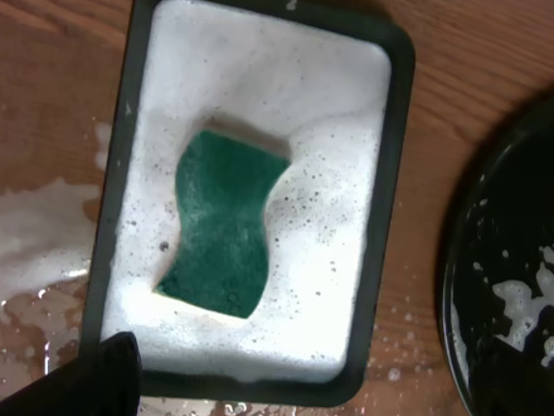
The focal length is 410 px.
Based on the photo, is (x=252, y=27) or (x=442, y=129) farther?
(x=442, y=129)

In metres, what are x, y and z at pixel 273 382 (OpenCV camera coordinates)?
(-0.002, 0.124, 0.290)

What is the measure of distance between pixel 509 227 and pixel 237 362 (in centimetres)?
24.3

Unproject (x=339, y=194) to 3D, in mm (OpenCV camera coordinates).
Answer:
(46, -10, 299)

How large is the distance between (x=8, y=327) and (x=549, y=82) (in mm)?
462

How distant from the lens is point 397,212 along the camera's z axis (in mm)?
322

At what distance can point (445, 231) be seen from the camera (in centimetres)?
32.8

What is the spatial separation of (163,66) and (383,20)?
15.7 centimetres

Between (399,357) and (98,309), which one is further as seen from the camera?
(399,357)

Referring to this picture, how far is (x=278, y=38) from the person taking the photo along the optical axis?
11.57 inches

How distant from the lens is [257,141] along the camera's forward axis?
0.294m

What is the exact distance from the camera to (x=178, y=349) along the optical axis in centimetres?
28.5

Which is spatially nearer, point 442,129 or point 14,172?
point 14,172

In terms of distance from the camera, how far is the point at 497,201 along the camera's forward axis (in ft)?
1.068

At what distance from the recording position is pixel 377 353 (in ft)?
1.055

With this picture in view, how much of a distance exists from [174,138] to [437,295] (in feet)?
0.783

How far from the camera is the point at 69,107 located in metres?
0.290

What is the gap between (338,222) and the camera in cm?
29.8

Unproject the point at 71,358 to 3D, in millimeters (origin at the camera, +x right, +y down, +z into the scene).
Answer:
(-142, 105, 293)

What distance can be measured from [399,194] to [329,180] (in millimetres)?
65

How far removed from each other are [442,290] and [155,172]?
236 millimetres
